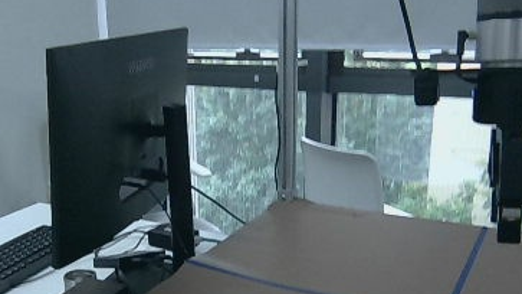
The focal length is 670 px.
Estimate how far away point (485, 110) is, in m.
0.645
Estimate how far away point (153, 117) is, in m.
1.191
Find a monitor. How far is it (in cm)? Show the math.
Position in the image: (115, 88)
Edge pixels: (116, 38), (122, 228)
Span in pixels = sqrt((122 - 116)^2 + (228 - 38)^2) = 190 px
Physical span ≈ 30.9 cm
Depth = focal length * physical span / span in pixels = 670 * 30.9 / 190 = 109.0 cm
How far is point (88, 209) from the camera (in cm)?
100.5
